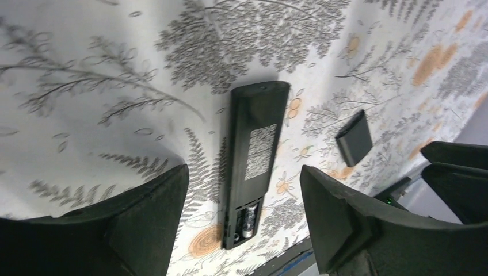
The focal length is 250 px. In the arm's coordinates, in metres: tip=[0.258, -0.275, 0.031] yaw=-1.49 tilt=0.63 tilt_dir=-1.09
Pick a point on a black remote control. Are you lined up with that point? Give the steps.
Black remote control: pixel (256, 161)
Where the gripper would land if lowered vertically: (234, 164)
Offset right in the picture ~ 0.015 m
Offset up in the picture ~ -0.004 m
Picture right, in the arm's axes = (cos(yaw), sin(yaw)) = (cos(-1.49), sin(-1.49)) = (0.081, -0.997)
Picture up, in the arm's axes = (-sin(yaw), cos(yaw)) = (0.997, 0.081)
Move = offset right * picture right + offset up * picture up = 0.015 * (0.081, -0.997) + (-0.004) * (0.997, 0.081) = (-0.003, -0.015) m
Target = tip + move = (0.258, -0.275) + (-0.003, -0.015) = (0.255, -0.290) m
Length of the move = sqrt((-0.003)**2 + (-0.015)**2) = 0.015 m
Lined up (within 0.02 m)? 0.015 < 0.02, so yes
